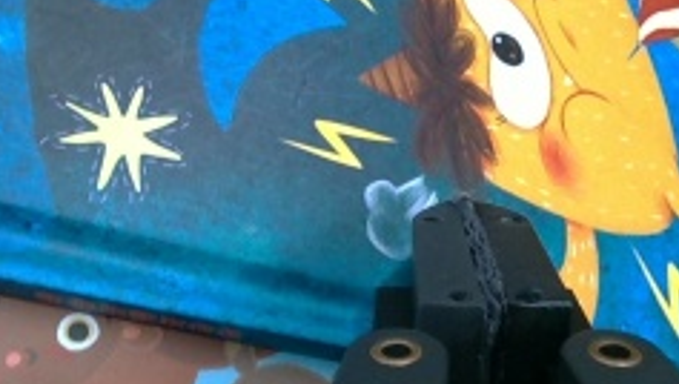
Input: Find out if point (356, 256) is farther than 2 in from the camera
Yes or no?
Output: Yes.
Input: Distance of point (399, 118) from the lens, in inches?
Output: 5.0 in.
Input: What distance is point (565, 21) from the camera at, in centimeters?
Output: 17.1 cm.
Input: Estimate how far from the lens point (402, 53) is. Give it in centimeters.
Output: 13.7 cm.
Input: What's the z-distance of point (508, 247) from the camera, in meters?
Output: 0.092 m.
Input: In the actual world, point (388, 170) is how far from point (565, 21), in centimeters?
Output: 8.6 cm.
